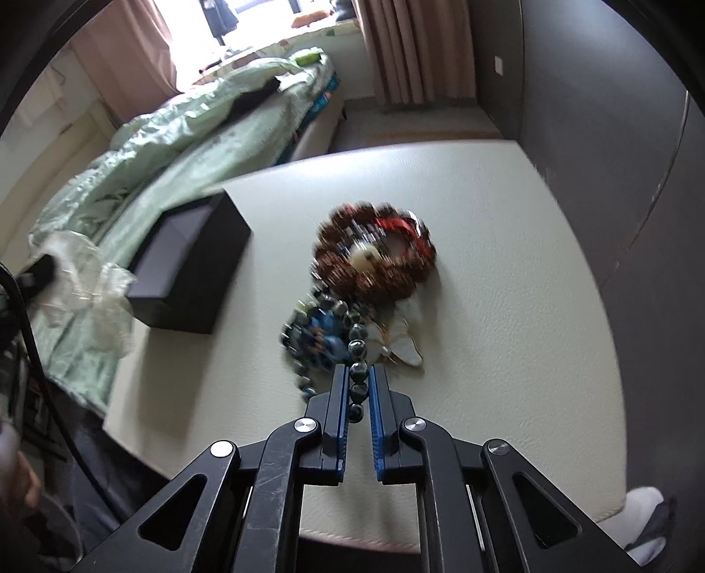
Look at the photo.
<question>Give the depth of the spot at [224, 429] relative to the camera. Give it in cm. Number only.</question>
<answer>15.2</answer>
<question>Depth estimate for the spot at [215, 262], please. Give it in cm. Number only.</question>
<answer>20.0</answer>
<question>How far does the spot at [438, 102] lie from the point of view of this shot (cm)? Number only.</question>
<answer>123.3</answer>
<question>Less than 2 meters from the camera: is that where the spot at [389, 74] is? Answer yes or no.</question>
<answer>Yes</answer>
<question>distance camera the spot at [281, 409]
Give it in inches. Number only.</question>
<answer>6.0</answer>
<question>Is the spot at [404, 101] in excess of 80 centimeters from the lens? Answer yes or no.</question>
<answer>Yes</answer>
